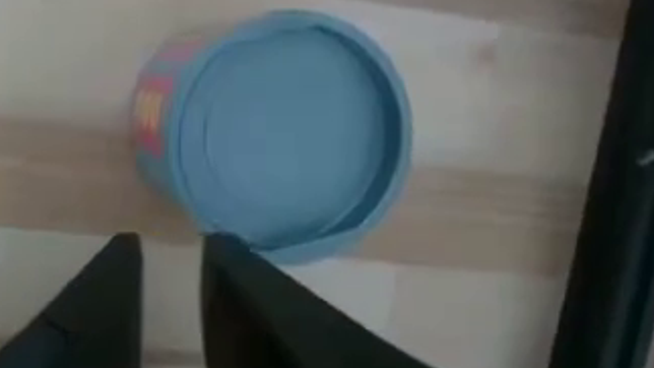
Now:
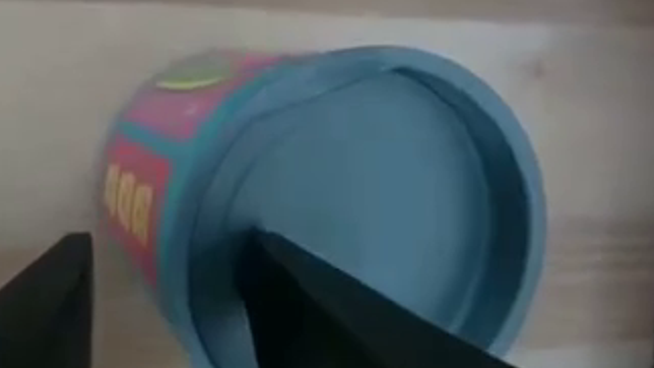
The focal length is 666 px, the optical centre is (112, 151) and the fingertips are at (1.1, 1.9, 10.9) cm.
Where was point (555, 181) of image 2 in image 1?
[498, 143]
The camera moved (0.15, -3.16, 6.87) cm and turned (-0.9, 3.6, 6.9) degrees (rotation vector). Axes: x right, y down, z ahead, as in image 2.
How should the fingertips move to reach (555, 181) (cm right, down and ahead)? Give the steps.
In image 1: (498, 143)
Lens distortion: small
With the camera's turn undone = (498, 143) rotated by (0.9, -3.6, -6.9) degrees = (440, 91)
Parallax in x = 440 - 555 = -115 px
Pixels from centre = 440 - 112 = 328 px
Depth = (focal length * move right - pixels from centre * move ahead) / parallax = (666 * 0.15 - 328 * 6.87) / (-115) = (99.9 - 2253.36) / (-115) = -2153.46 / (-115) = 18.7 cm
Right of the camera ~ 12.6 cm
Down from the camera ~ 0.9 cm
From the fingertips = (right, down, depth) - fingertips = (12.6, 0.9, 18.7) - (1.1, 1.9, 10.9) = (11.5, -1.0, 7.8) cm
If I closed now, would that point be between the fingertips? no
